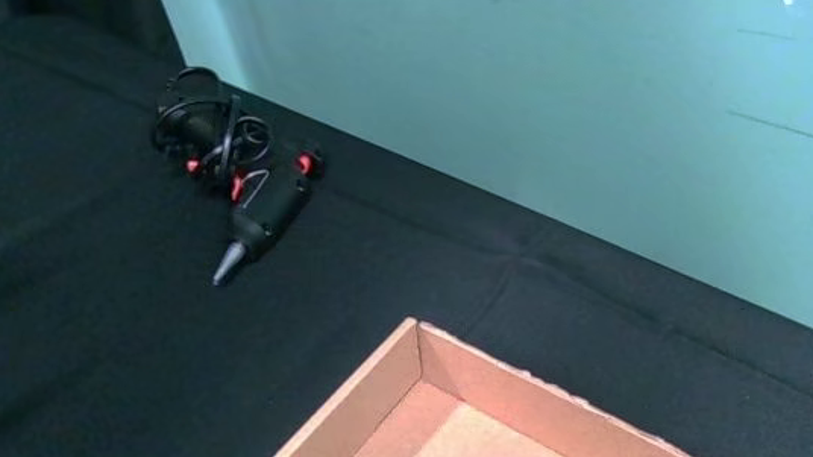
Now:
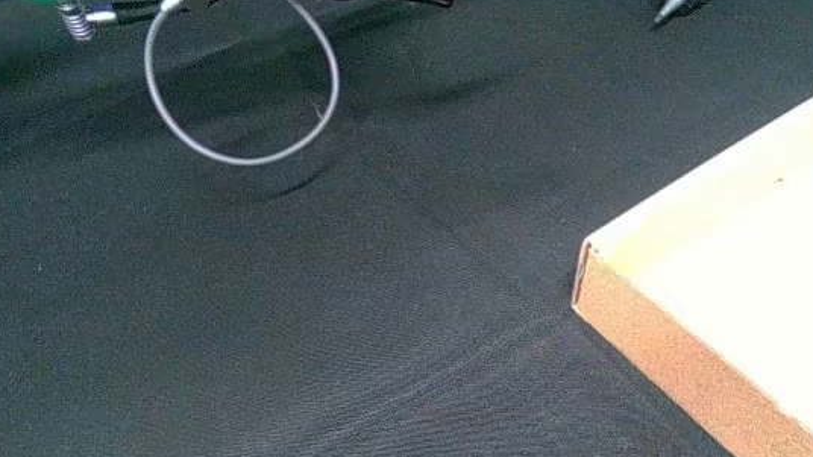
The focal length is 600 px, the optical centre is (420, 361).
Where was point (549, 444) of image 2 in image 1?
out of view
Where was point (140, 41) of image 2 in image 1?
out of view
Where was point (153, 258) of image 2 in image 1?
out of view
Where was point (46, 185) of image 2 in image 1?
out of view
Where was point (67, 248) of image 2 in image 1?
out of view
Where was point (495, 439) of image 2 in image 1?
out of view
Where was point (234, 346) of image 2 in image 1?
out of view
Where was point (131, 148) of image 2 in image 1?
out of view
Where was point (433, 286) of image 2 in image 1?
out of view
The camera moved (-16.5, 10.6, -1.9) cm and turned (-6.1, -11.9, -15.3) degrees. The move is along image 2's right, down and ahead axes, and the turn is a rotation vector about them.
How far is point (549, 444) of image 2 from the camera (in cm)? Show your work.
Match in image 1: out of view, so can't triangulate
Depth by eye ≈ 21.9 cm
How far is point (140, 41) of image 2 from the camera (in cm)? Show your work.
Match in image 1: out of view, so can't triangulate
Depth by eye ≈ 37.7 cm
